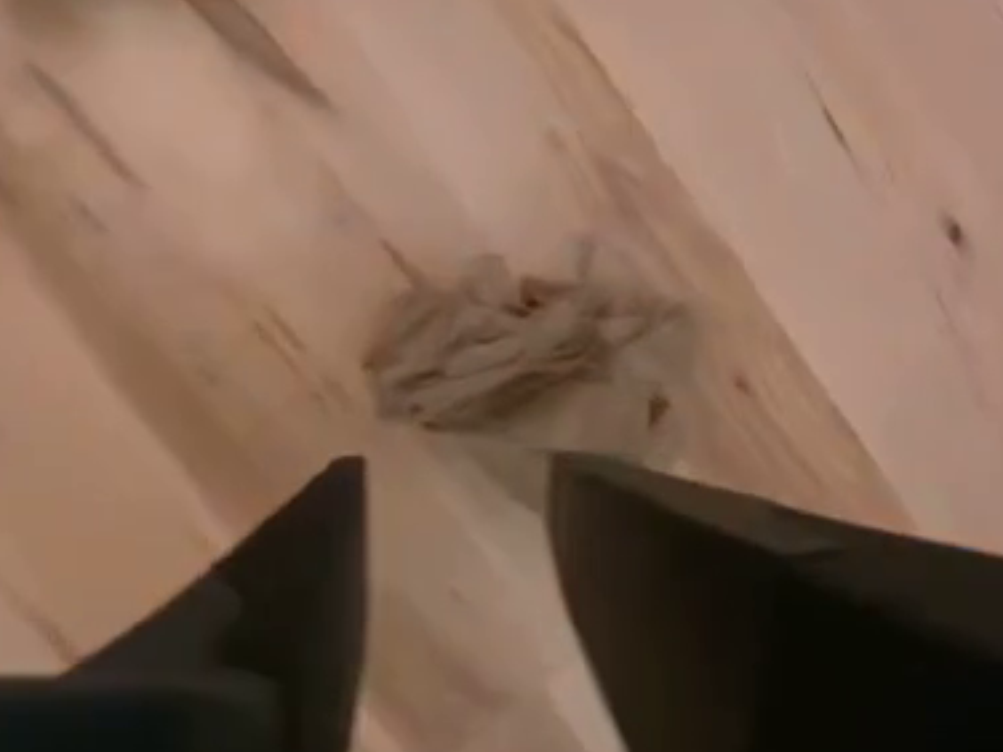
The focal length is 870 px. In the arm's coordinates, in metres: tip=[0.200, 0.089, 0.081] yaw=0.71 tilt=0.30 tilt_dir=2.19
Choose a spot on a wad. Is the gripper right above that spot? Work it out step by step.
Wad: pixel (510, 340)
Spot straight below the gripper: (411, 394)
Error right in the image ≈ 0.024 m
Error up in the image ≈ 0.012 m
Image right, in the arm's axes = (cos(yaw), sin(yaw)) = (cos(0.71), sin(0.71)) = (0.758, 0.652)
Image up, in the arm's axes = (-sin(yaw), cos(yaw)) = (-0.652, 0.758)
Move = error right · image right + error up · image up = 0.024 · (0.758, 0.652) + 0.012 · (-0.652, 0.758) = (0.010, 0.025) m
New position = tip + move = (0.200, 0.089) + (0.010, 0.025) = (0.210, 0.114) m
Length of the move = √(0.010² + 0.025²) = 0.027 m
Lined up (within 0.02 m)? 0.027 ≥ 0.02, so no
